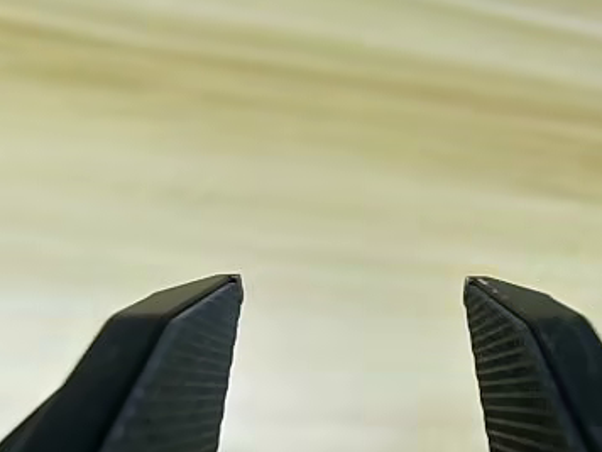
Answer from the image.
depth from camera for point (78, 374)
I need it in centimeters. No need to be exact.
7 centimeters
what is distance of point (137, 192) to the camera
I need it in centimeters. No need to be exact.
17 centimeters
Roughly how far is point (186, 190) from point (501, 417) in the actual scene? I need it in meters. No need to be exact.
0.13 meters
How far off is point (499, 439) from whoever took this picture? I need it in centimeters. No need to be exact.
7 centimeters
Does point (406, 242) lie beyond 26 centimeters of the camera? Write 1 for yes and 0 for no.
0
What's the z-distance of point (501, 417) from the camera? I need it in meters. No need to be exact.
0.07 meters
